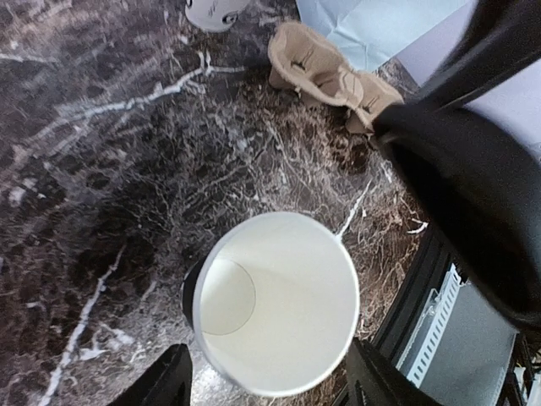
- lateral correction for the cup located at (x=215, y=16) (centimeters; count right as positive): -6
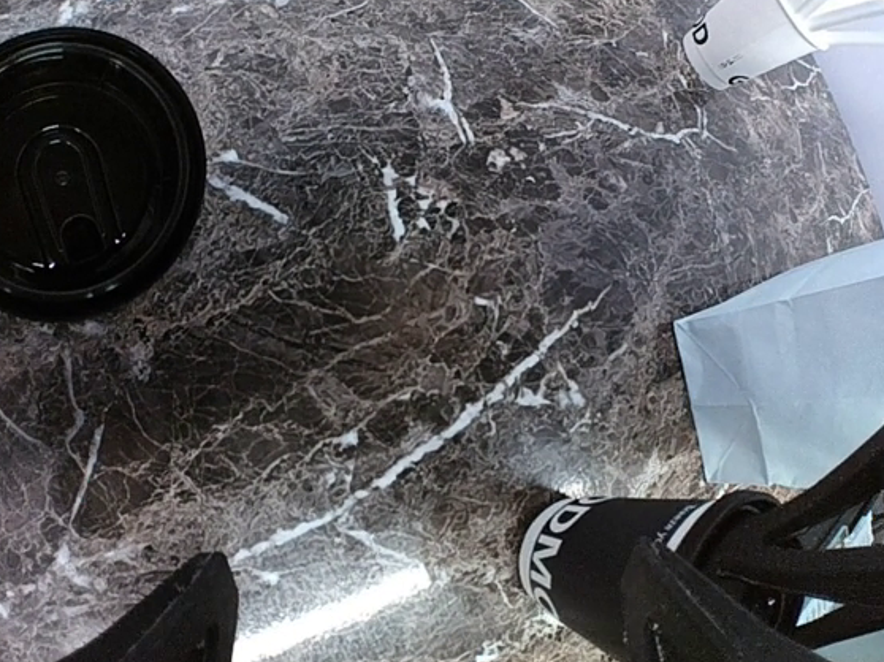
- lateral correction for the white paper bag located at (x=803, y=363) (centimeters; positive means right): 20
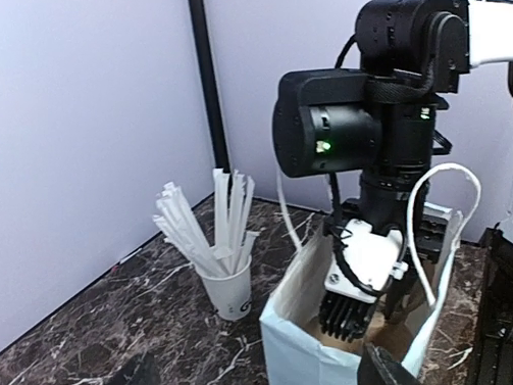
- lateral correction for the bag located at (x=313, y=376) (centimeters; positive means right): 4
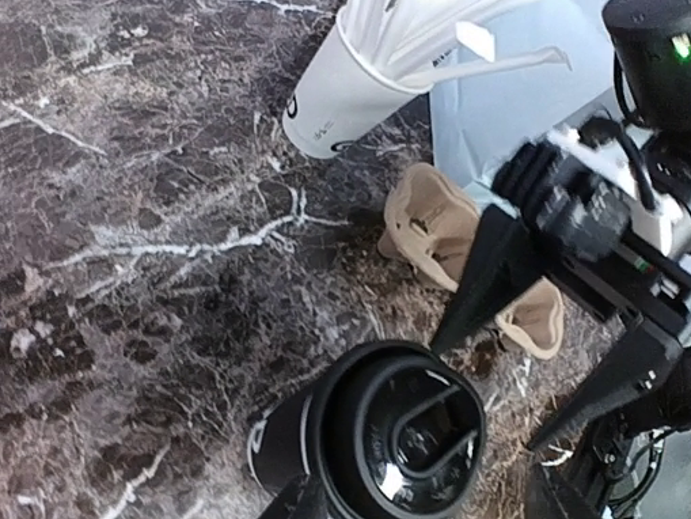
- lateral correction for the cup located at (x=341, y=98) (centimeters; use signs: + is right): -6
